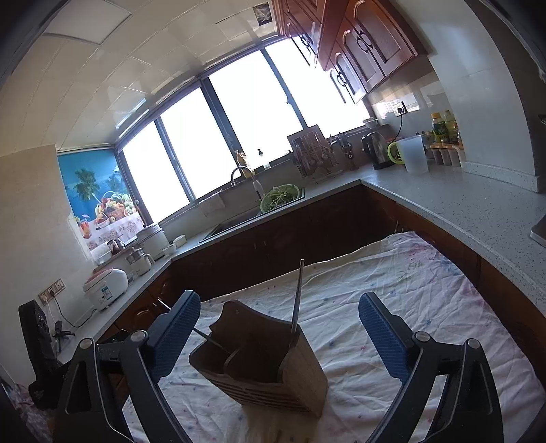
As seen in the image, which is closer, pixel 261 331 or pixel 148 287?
pixel 261 331

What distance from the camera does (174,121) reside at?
1.805 metres

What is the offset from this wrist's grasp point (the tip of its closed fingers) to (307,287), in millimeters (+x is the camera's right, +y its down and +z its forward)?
(73, 95, 373)

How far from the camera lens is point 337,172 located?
59.07 inches

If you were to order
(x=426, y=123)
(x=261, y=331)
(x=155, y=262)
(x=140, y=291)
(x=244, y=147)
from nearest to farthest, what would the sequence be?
(x=261, y=331) < (x=426, y=123) < (x=140, y=291) < (x=155, y=262) < (x=244, y=147)

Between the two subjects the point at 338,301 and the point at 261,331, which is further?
the point at 338,301

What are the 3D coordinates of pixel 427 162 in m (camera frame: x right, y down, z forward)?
(0.768, -0.368, 0.827)

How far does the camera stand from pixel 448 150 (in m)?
0.608

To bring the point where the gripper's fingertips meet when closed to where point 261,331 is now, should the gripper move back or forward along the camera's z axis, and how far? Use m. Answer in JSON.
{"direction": "forward", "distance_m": 0.103}

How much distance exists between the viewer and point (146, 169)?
6.534 feet

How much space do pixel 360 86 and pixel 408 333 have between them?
1.386 metres

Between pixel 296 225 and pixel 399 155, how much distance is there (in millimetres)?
711

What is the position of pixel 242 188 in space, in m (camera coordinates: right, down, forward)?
(-0.299, -0.389, 1.758)

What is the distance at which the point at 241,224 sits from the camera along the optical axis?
53.13 inches

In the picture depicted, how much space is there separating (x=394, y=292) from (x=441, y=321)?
0.123 meters

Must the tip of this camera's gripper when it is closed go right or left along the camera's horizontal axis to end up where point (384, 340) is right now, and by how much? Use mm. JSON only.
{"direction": "right", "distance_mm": 47}

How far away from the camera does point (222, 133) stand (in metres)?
1.798

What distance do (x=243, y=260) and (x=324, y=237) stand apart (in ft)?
1.808

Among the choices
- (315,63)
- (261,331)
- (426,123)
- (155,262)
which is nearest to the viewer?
(261,331)

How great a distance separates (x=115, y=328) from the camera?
0.791 metres

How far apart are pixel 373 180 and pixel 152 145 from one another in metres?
2.218

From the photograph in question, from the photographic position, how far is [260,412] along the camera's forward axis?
9.40 inches

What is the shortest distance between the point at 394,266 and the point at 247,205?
4.950 feet

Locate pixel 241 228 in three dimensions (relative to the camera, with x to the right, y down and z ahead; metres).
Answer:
(-0.226, -0.035, 1.303)

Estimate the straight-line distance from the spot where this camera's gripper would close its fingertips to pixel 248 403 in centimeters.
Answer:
25.5

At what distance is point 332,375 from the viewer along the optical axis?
26.1cm
